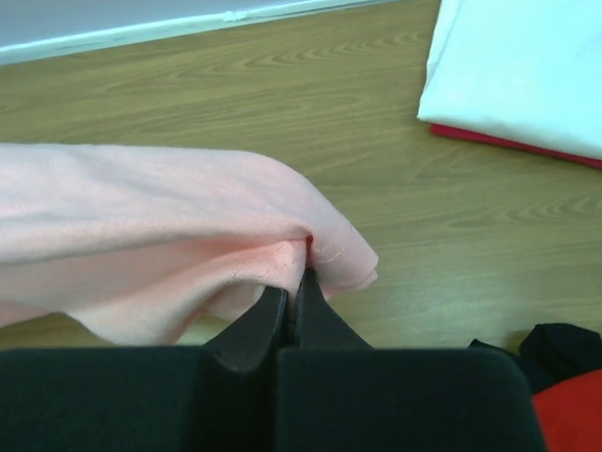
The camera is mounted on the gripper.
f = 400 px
closer to camera: point x=329, y=94 or point x=514, y=264?
point x=514, y=264
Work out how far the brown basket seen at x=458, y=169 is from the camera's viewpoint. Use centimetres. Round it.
brown basket not visible
Do you have the cloth in sight? Yes or no?
yes
